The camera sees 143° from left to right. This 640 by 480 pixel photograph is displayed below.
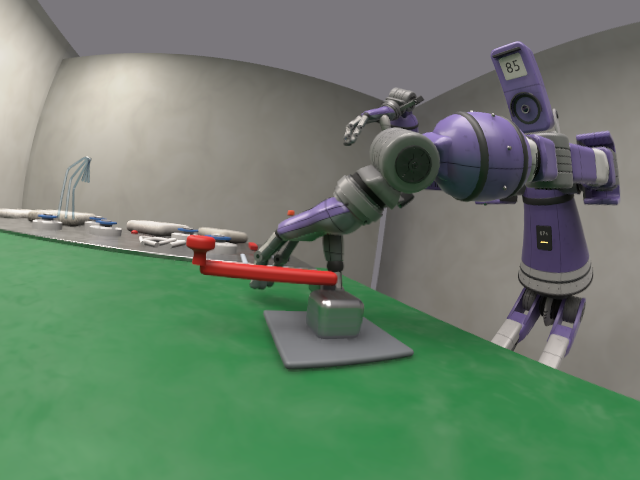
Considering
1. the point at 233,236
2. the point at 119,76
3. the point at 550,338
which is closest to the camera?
the point at 550,338

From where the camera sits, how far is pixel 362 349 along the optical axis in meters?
0.22

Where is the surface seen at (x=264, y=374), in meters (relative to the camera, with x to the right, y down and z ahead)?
(-0.042, 0.101, 0.172)

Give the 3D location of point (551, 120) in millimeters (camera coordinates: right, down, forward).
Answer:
(625, -322, 437)

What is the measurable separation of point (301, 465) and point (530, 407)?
0.17 metres

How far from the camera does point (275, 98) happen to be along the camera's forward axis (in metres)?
2.08

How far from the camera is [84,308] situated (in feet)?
0.61

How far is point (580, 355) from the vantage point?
2.875ft

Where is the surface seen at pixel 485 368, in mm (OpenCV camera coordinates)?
(163, 127, 194)

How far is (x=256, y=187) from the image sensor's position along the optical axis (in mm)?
2101

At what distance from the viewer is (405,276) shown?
9.024ft

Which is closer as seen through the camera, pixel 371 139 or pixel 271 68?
pixel 271 68

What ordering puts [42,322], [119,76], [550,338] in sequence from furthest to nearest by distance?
1. [119,76]
2. [550,338]
3. [42,322]

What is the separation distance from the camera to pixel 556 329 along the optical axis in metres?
0.52

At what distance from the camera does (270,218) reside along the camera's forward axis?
2.16m

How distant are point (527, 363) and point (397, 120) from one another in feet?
2.31

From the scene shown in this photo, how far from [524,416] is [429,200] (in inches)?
104.17

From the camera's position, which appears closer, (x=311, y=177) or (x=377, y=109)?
(x=377, y=109)

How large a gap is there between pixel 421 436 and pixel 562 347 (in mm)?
743

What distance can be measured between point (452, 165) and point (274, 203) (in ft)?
6.58

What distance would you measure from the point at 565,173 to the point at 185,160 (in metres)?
2.28

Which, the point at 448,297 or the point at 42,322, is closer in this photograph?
the point at 42,322

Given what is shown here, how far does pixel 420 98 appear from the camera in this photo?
592 mm
